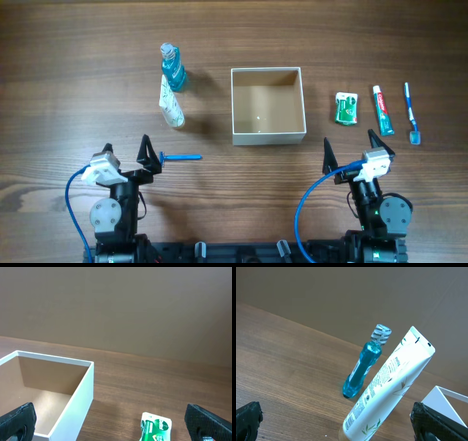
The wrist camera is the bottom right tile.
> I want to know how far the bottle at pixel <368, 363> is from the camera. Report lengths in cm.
Roughly 32.0 cm from the viewpoint.
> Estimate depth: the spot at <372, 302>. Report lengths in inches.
Somewhere near 22.1 in.
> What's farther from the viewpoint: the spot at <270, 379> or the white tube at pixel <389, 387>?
It would be the spot at <270, 379>.
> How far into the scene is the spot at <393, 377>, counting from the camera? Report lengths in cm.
It's about 18.8 cm away.
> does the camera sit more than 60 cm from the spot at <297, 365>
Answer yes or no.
no
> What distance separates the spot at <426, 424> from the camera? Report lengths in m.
The spot at <426, 424> sits about 0.084 m away.
